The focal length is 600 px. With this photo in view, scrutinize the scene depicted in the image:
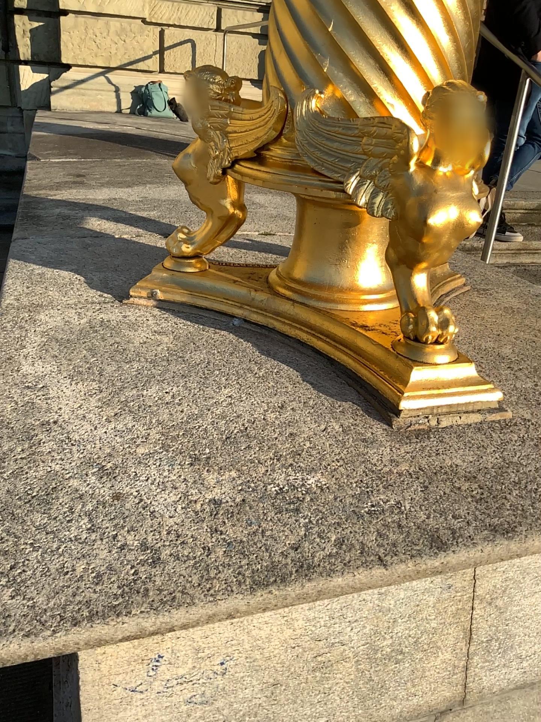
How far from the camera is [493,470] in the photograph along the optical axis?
858 mm

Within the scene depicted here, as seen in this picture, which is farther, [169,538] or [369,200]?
[369,200]

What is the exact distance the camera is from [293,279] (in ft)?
4.11

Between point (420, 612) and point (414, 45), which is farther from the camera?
point (414, 45)

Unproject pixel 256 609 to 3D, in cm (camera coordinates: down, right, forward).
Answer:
(27, -1, 63)

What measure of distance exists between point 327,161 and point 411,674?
2.88ft

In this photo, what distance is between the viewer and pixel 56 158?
118 inches

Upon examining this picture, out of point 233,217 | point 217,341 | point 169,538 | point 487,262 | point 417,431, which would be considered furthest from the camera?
point 487,262

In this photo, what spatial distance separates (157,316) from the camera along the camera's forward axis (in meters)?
1.28

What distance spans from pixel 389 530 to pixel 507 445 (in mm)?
303

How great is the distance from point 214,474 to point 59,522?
7.9 inches

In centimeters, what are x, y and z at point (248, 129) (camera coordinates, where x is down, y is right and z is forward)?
(-42, -4, 112)

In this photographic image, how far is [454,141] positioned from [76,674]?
1071 mm

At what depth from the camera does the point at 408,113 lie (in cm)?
97

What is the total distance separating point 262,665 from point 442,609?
31 cm

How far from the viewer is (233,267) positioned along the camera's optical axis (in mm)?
1387

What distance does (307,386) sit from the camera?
1034 millimetres

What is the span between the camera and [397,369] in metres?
0.99

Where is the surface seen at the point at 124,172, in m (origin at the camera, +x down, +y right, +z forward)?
(-0.84, -0.67, 2.77)

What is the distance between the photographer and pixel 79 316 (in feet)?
4.13

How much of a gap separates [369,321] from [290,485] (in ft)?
1.41

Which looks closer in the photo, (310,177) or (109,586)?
(109,586)

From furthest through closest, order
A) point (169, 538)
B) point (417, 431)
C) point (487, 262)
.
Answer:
1. point (487, 262)
2. point (417, 431)
3. point (169, 538)
